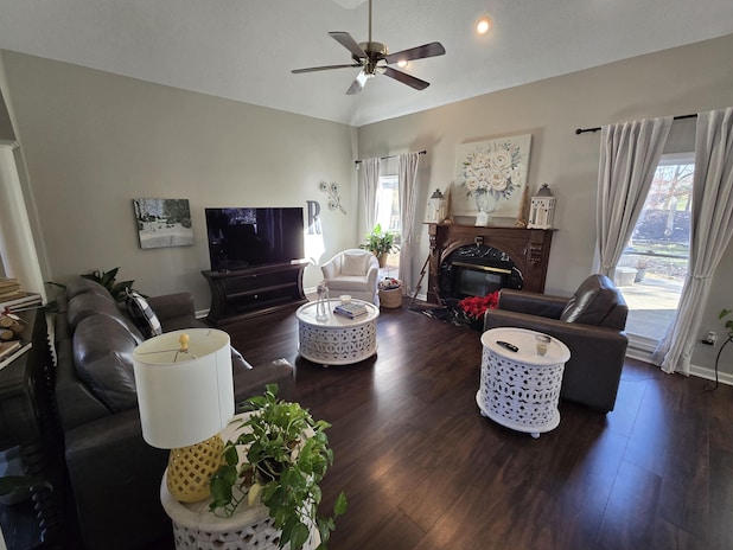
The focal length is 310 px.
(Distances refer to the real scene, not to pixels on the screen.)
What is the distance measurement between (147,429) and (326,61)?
447 cm

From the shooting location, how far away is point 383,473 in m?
1.85

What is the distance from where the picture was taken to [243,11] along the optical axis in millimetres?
3243

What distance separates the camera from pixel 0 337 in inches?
59.6

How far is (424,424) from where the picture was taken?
7.38ft

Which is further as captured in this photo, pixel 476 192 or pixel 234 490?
pixel 476 192

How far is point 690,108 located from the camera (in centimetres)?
273

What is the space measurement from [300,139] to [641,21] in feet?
13.5

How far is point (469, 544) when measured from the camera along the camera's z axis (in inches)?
57.6

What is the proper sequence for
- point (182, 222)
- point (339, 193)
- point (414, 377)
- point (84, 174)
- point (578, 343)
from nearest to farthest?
point (578, 343)
point (414, 377)
point (84, 174)
point (182, 222)
point (339, 193)

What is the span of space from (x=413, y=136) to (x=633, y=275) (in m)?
3.40

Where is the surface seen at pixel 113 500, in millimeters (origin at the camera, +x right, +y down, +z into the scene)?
(-1033, 922, 1288)

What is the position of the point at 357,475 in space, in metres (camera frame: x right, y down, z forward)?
(-0.05, 1.18, 1.83)

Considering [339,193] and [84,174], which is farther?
[339,193]

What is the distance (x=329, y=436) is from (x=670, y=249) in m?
3.61

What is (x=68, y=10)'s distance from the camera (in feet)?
9.25

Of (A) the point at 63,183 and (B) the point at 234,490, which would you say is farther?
(A) the point at 63,183

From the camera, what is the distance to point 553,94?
11.5ft

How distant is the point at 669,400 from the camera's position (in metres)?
2.53

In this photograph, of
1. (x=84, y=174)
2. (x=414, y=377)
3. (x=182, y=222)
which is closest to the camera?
(x=414, y=377)

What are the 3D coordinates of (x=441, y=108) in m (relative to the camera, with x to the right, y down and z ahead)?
(1.08, -2.37, 4.46)

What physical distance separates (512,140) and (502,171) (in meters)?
0.37

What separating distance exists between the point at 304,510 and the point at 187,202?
406cm
